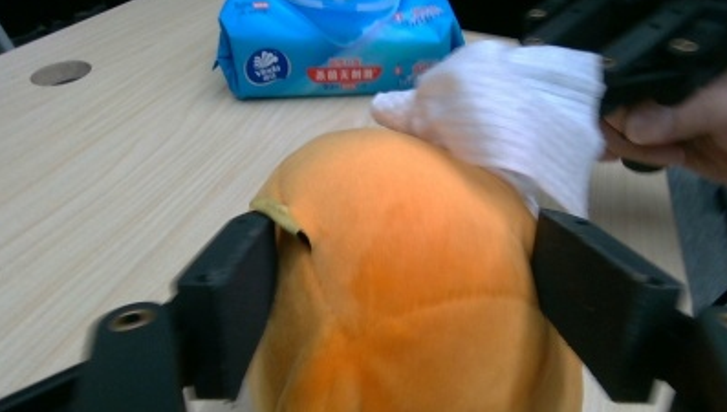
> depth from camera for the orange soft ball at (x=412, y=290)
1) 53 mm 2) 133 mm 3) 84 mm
3
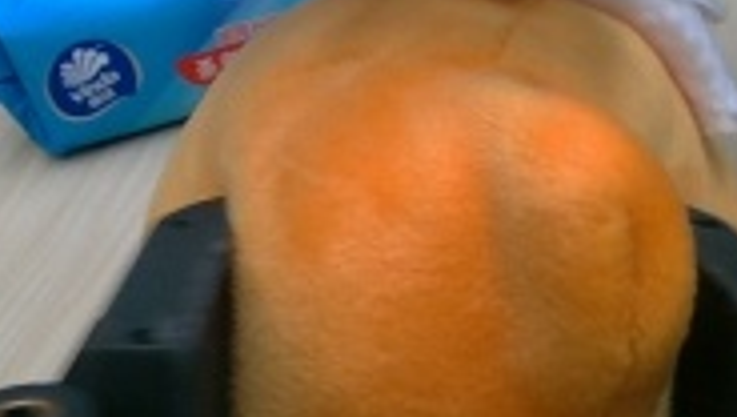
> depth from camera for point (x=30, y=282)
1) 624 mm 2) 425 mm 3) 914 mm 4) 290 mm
4
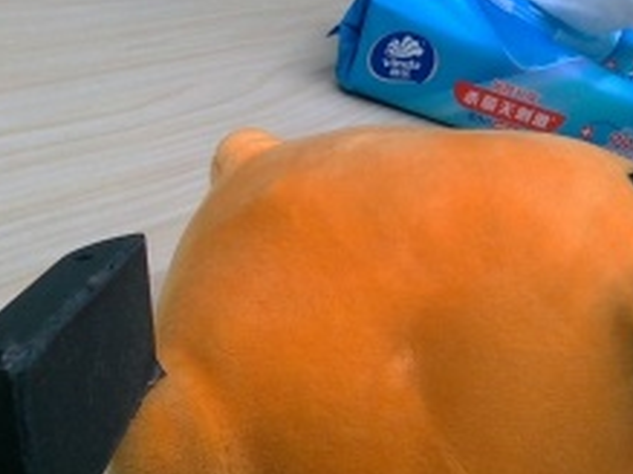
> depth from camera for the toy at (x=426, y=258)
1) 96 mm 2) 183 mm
1
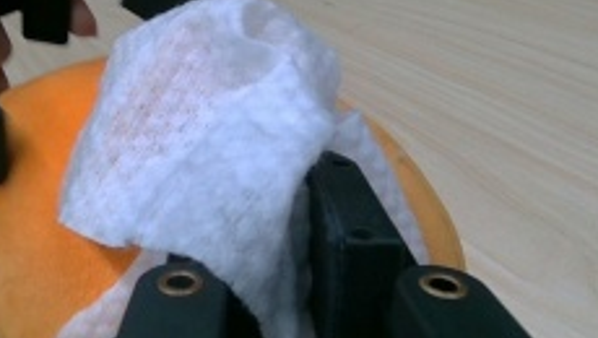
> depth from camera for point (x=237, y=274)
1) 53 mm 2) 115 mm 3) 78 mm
3
